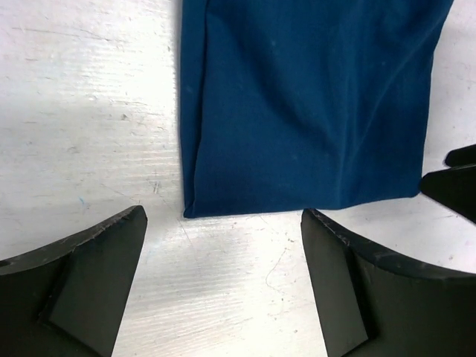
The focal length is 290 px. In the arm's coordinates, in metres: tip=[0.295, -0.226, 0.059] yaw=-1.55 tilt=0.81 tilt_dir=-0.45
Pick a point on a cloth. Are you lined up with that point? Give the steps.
Cloth: at (305, 93)
Going straight down, the gripper lands at: (199, 198)
Gap right in the image ≈ 0.064 m
Gap up in the image ≈ 0.065 m
Image right, in the arm's axes = (cos(yaw), sin(yaw)) = (cos(-1.55), sin(-1.55)) = (0.021, -1.000)
Image up, in the arm's axes = (-sin(yaw), cos(yaw)) = (1.000, 0.021)
Move = gap right · image right + gap up · image up = 0.064 · (0.021, -1.000) + 0.065 · (1.000, 0.021) = (0.066, -0.063) m
Target = tip + move = (0.295, -0.226) + (0.066, -0.063) = (0.361, -0.289) m
Distance to move = √(0.066² + (-0.063)²) = 0.091 m
Lined up (within 0.02 m)? 0.091 ≥ 0.02, so no
